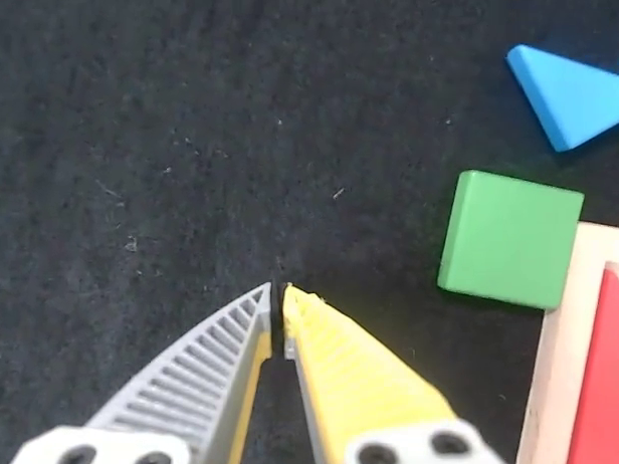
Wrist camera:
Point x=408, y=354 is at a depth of 6 inches.
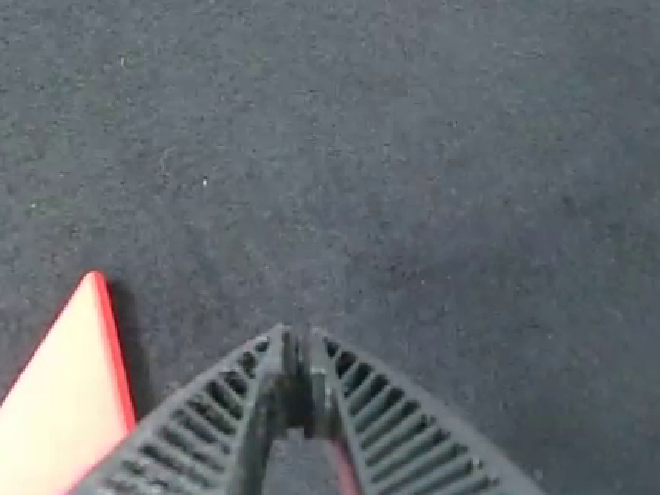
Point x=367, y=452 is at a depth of 4 inches.
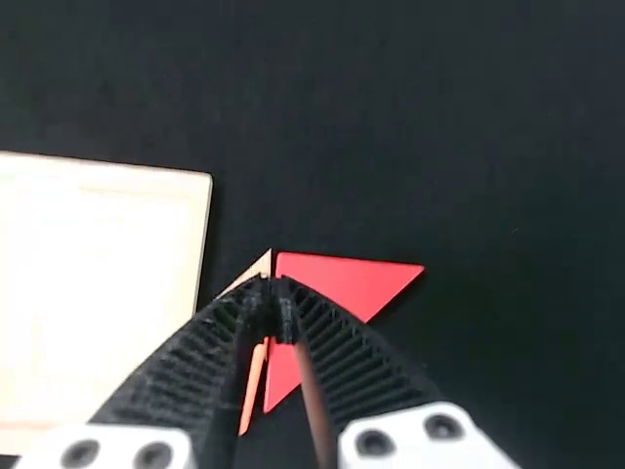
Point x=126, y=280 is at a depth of 8 inches.
